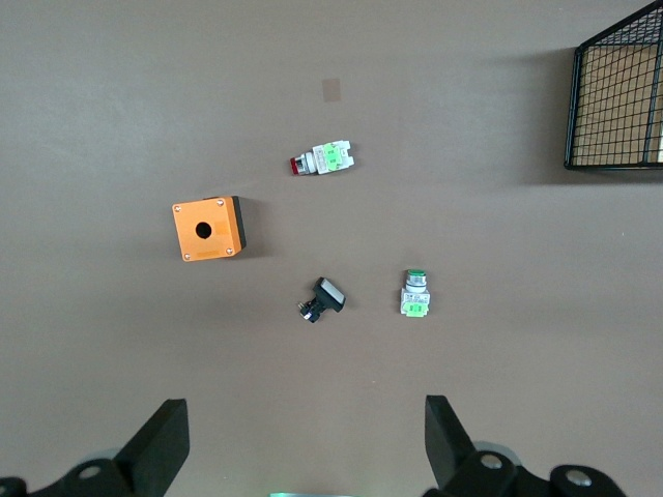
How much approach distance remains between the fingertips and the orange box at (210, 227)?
Along the gripper's pointing direction, the orange box at (210, 227) lies ahead of the fingertips by 0.37 m.
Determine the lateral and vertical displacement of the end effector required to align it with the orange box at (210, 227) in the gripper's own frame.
Centering the claw on the orange box at (210, 227) means moving it 0.15 m to the left and 0.06 m up.
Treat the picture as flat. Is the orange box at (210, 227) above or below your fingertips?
The orange box at (210, 227) appears above the fingertips in the picture.
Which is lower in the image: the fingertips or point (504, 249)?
The fingertips are lower in the image.
